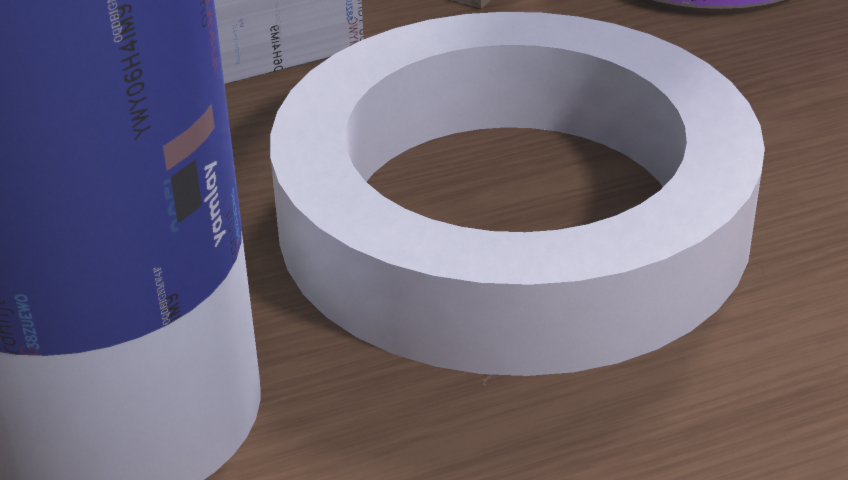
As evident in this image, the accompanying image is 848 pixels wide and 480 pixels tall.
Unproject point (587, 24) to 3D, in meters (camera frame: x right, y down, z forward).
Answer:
(0.041, -0.054, 0.360)

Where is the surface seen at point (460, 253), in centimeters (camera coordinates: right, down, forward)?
(0.7, 0.3, 28.8)

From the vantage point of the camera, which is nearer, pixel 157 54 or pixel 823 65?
pixel 157 54

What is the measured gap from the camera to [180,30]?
0.22 m

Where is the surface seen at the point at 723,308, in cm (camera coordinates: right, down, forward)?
(6.4, 1.5, 31.0)

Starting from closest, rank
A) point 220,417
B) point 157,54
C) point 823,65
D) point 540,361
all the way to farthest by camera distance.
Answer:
point 157,54
point 220,417
point 540,361
point 823,65

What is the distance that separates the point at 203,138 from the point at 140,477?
0.219ft

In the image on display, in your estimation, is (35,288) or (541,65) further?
(541,65)

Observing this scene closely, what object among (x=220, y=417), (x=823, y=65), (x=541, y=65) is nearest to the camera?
(x=220, y=417)

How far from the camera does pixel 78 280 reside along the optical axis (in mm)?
234

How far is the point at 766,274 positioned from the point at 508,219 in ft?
0.20

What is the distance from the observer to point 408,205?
0.34m

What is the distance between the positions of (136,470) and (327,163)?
3.32 inches

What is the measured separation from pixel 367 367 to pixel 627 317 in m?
0.05

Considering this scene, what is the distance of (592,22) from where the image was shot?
36.1cm

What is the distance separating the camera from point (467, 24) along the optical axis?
0.36 metres

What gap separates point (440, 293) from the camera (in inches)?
11.20

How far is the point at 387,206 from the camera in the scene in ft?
0.99

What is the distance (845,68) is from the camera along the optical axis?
0.39 meters

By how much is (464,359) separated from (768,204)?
9.2 centimetres

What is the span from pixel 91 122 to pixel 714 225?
0.13 m

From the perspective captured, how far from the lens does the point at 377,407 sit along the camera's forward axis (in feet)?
0.94

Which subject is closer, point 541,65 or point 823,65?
point 541,65
